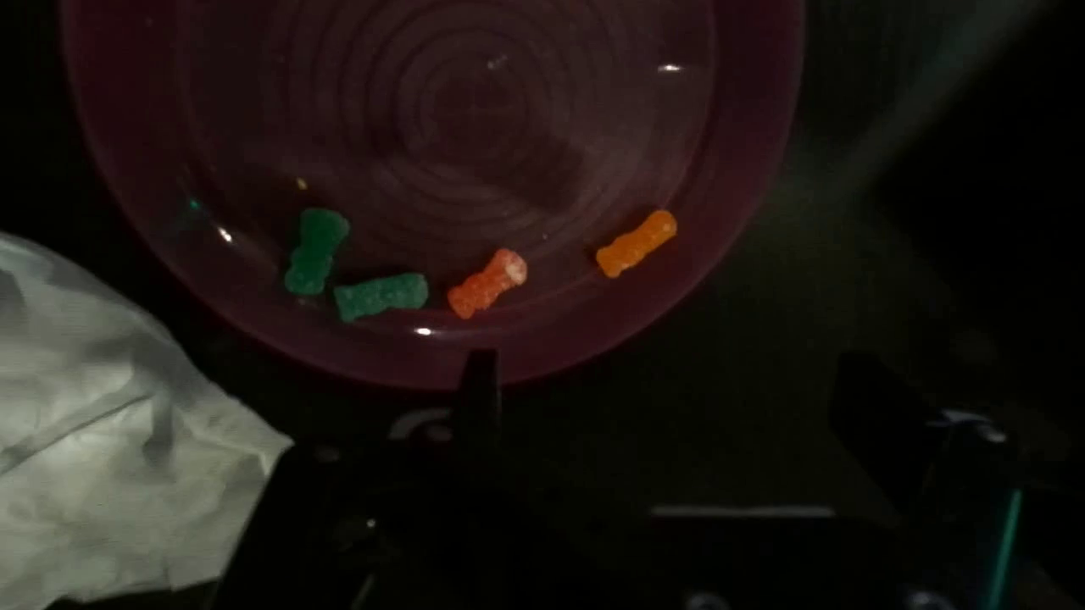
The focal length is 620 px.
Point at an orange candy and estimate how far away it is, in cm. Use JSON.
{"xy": [636, 242], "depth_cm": 21.1}
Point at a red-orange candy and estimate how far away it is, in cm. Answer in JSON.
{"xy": [487, 283], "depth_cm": 20.9}
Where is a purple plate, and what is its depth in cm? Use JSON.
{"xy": [747, 196], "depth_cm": 20.9}
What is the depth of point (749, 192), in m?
0.209
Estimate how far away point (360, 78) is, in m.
0.168
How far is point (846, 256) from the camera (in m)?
0.253
